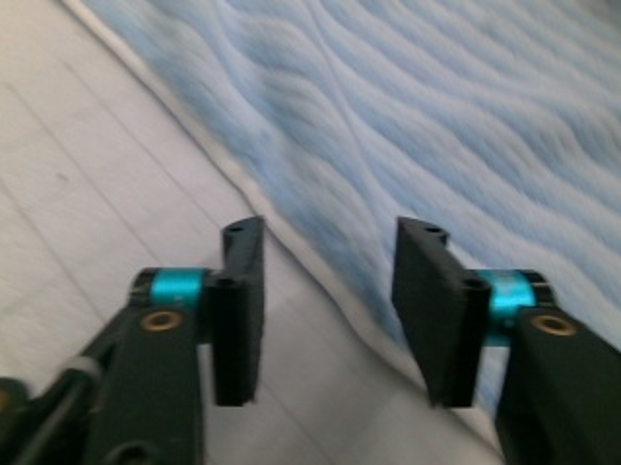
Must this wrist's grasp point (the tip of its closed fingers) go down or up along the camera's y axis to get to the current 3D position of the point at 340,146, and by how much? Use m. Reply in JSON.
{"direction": "up", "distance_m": 0.037}

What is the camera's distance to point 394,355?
0.115 metres

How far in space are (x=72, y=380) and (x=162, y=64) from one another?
12.7 centimetres

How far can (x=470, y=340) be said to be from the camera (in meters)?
0.074

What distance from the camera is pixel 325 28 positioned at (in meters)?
0.181

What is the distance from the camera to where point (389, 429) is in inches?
4.13

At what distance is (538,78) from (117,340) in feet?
0.672

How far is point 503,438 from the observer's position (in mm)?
71

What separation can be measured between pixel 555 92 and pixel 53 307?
21.1 cm

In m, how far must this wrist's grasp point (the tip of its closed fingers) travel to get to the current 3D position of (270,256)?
0.018

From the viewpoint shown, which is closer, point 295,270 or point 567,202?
point 295,270

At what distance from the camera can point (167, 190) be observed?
0.126 m

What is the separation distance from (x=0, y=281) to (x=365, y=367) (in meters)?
0.096

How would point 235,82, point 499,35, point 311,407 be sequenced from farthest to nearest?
point 499,35, point 235,82, point 311,407

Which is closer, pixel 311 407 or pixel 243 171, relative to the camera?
pixel 311 407

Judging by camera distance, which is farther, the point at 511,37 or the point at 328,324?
the point at 511,37

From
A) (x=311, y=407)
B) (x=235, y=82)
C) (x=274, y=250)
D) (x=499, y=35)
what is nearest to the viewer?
(x=311, y=407)

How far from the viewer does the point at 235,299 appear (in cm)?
7.1

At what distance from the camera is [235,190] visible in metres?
0.131

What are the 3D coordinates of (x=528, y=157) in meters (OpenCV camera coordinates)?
(0.084, -0.029, 0.167)

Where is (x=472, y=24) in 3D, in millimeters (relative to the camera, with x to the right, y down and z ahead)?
(77, -99, 204)

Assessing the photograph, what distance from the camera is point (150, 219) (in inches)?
4.71

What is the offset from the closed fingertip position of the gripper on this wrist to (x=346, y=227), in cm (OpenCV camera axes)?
(0.7, -0.9, 1.7)

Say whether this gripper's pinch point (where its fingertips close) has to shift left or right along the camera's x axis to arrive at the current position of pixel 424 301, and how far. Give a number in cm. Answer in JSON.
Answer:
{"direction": "right", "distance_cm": 1.9}

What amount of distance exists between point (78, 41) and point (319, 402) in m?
0.151

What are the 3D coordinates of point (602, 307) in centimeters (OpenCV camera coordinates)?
(8.8, 2.3, 13.1)
